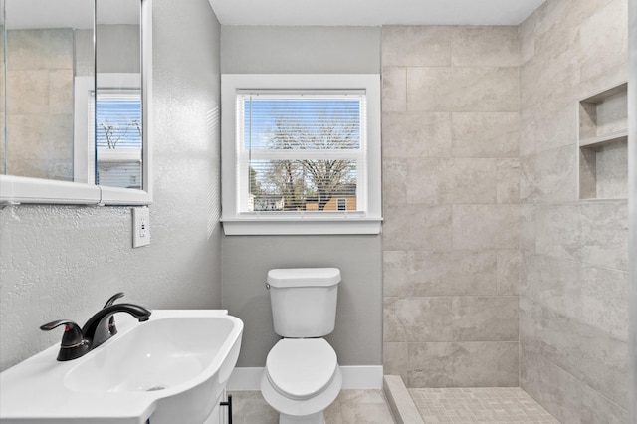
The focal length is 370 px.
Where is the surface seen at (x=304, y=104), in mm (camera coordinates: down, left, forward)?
(-698, 93, 2404)

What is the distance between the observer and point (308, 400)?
1.67 meters

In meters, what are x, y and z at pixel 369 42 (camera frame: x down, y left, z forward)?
(-1.08, -0.33, 2.38)

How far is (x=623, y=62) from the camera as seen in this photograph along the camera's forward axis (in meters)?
1.58

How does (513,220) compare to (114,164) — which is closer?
(114,164)

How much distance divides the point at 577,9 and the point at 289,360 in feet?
7.43

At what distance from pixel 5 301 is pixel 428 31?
2.48 metres

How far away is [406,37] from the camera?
2367mm

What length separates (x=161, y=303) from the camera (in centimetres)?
145

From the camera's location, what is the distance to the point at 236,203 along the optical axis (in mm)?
2381

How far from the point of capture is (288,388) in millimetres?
1661

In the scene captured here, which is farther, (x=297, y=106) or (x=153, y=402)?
(x=297, y=106)

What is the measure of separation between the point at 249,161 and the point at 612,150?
1.94 meters

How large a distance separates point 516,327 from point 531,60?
166 centimetres

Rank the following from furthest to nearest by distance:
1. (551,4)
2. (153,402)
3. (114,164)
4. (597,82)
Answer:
1. (551,4)
2. (597,82)
3. (114,164)
4. (153,402)

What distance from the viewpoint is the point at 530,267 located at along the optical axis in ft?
7.43

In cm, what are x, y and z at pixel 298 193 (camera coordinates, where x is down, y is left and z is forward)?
(-12, 13, 241)

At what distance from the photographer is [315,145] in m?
2.41

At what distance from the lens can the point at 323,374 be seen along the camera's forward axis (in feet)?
5.78

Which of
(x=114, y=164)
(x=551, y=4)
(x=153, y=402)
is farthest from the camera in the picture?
(x=551, y=4)

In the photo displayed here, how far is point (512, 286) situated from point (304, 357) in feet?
4.65

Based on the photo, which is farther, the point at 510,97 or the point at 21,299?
the point at 510,97

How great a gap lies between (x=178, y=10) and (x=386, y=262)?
177cm
